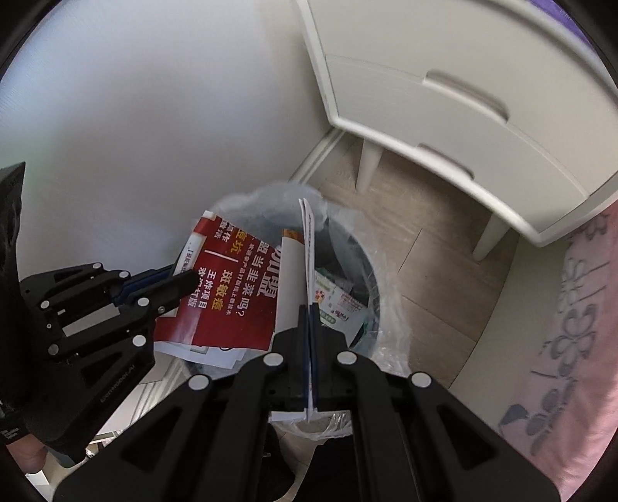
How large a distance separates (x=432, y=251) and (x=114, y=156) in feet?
2.330

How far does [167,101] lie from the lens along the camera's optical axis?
221 mm

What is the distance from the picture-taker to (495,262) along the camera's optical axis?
1.713ft

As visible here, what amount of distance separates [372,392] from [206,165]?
15.35 inches

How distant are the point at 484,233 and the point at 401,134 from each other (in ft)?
1.211

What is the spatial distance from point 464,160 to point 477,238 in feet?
1.360

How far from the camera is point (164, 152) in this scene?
27.1cm

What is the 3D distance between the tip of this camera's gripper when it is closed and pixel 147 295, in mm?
104

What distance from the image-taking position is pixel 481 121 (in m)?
0.178

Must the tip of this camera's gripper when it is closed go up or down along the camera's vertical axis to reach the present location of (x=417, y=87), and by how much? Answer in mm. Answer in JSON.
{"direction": "up", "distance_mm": 229}

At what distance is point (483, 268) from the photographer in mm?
531

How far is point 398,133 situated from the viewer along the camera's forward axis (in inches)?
12.17

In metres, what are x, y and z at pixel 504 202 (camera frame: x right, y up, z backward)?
(0.310, 0.080, -0.262)

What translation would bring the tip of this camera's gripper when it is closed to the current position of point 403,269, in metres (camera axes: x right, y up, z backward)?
(0.267, -0.002, -0.469)

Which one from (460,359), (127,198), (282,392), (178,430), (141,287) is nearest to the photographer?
(178,430)

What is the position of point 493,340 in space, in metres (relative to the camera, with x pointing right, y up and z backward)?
(0.463, -0.208, -0.413)

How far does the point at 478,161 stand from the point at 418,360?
504mm

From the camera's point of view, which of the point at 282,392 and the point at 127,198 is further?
the point at 127,198

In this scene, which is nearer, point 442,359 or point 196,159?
point 196,159

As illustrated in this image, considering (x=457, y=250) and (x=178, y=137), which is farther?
(x=457, y=250)

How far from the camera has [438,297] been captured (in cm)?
55.4

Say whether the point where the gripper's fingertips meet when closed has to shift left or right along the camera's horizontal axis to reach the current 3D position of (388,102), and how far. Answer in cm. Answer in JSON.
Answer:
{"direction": "right", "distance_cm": 11.4}

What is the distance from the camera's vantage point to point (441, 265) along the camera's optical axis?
57.0 cm

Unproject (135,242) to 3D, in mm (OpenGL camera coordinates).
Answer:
(-277, 21, -323)

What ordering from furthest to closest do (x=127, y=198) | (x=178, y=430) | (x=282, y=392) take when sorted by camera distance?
(x=127, y=198)
(x=282, y=392)
(x=178, y=430)

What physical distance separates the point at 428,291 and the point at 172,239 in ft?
2.004

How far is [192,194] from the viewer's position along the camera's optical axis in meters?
0.369
